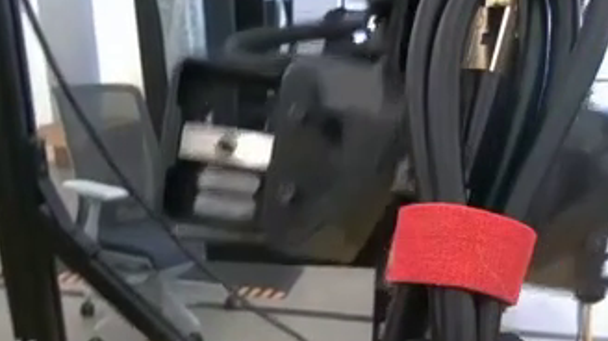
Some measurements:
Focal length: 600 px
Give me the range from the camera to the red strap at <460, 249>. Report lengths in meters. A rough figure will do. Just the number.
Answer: 0.10
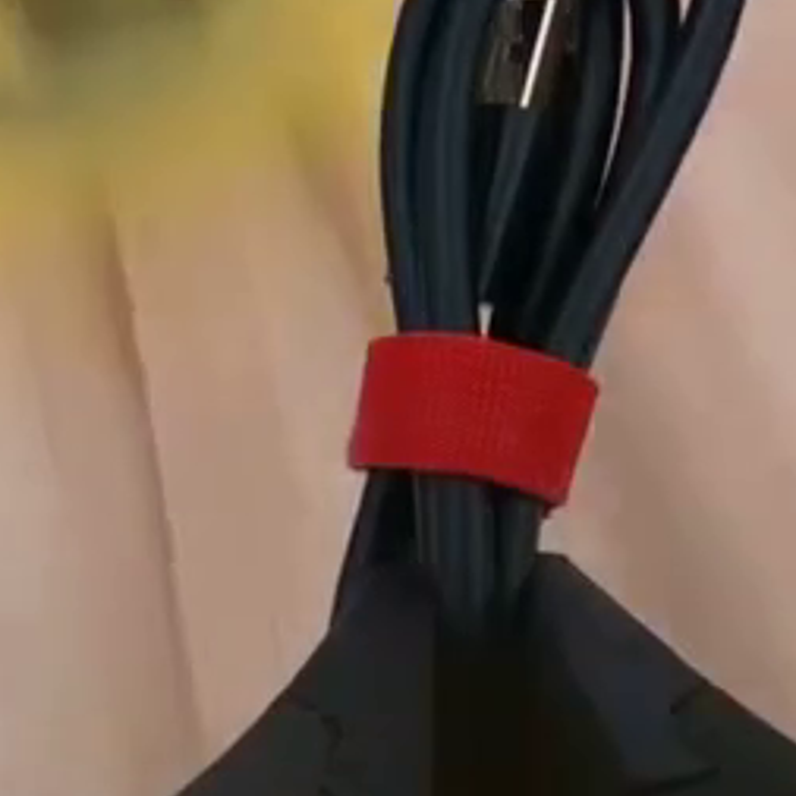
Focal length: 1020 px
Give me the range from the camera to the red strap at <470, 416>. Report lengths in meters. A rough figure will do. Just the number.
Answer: 0.10
